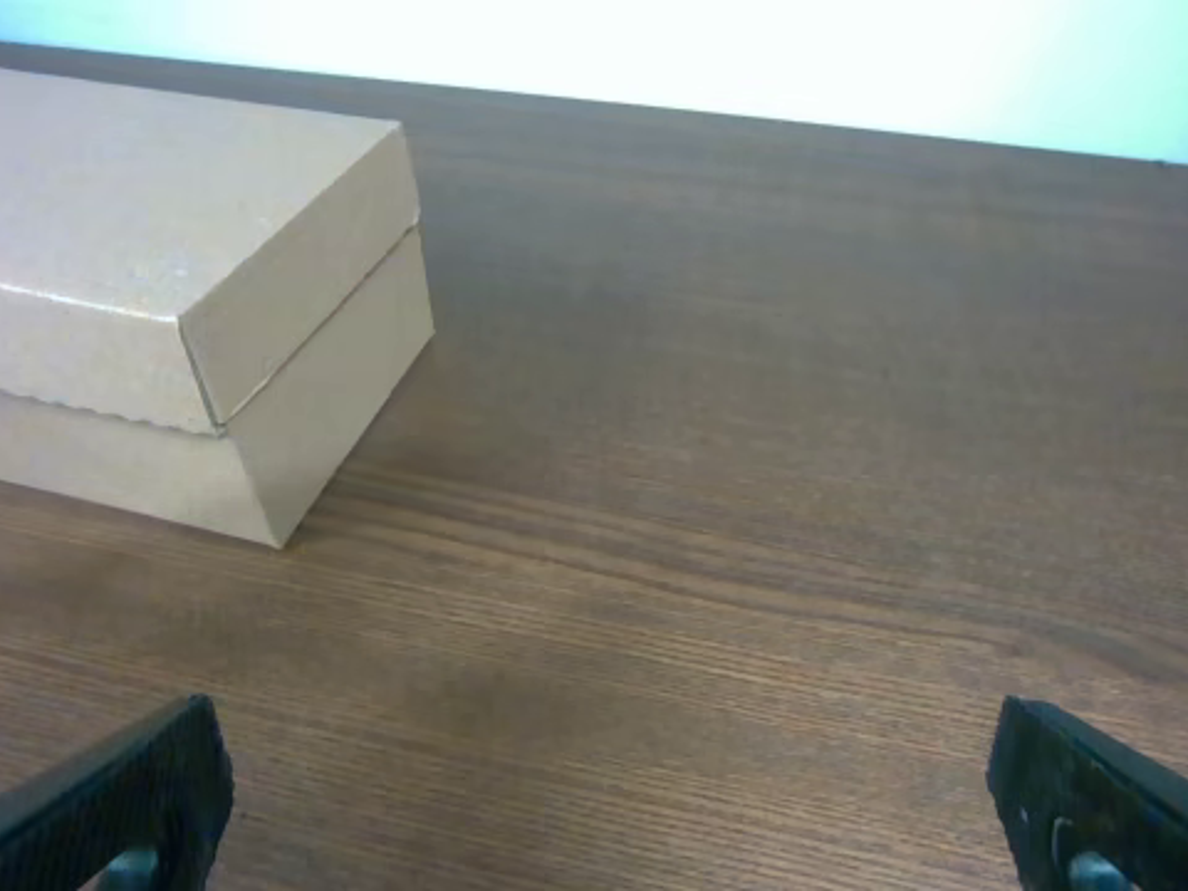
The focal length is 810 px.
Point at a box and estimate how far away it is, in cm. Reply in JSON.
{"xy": [132, 310], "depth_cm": 21.6}
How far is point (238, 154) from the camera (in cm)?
27.9
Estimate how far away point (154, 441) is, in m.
0.258
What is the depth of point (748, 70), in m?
0.551
